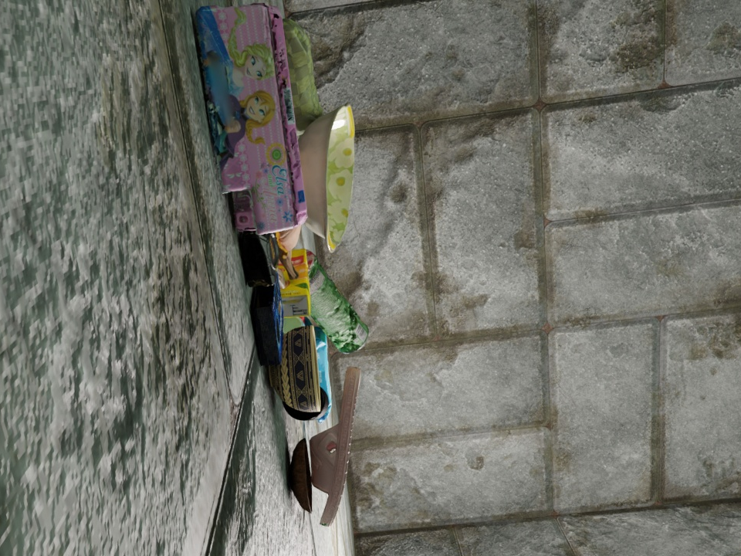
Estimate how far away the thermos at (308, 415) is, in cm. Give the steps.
Edge pixels: (287, 413), (328, 399)
Physical size across the view ~ 7.1 cm
Apparent size = sqrt((328 - 287)**2 + (413 - 399)**2) = 43 px
Focal length ~ 710 px
Depth = focal length * physical size / apparent size = 710 * 7.1 / 43 = 117.2 cm
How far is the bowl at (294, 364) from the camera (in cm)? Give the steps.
Edge pixels: (296, 328), (304, 412)
Physical size across the view ~ 11.1 cm
Apparent size = sqrt((304 - 296)**2 + (412 - 328)**2) = 84 px
Depth = focal length * physical size / apparent size = 710 * 11.1 / 84 = 93.8 cm
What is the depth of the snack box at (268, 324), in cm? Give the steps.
Edge pixels: (261, 285), (272, 365)
Physical size across the view ~ 10.3 cm
Apparent size = sqrt((272 - 261)**2 + (365 - 285)**2) = 81 px
Depth = focal length * physical size / apparent size = 710 * 10.3 / 81 = 90.3 cm
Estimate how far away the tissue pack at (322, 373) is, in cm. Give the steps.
Edge pixels: (319, 327), (324, 421)
Physical size across the view ~ 18.1 cm
Apparent size = sqrt((324 - 319)**2 + (421 - 327)**2) = 94 px
Depth = focal length * physical size / apparent size = 710 * 18.1 / 94 = 136.7 cm
